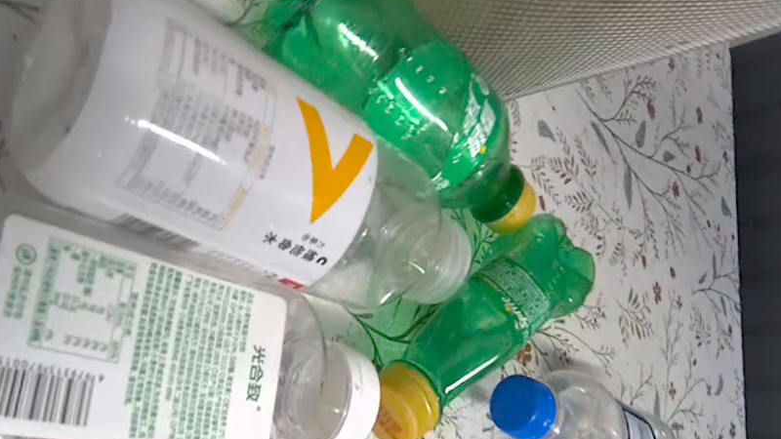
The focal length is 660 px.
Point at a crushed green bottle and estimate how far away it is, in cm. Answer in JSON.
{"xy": [534, 279], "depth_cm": 31.0}
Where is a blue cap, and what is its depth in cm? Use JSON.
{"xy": [521, 397], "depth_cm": 33.2}
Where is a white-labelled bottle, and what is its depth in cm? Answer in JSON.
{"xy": [170, 133], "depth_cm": 17.6}
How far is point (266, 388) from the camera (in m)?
0.219
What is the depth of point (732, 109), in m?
0.726
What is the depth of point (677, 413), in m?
0.556
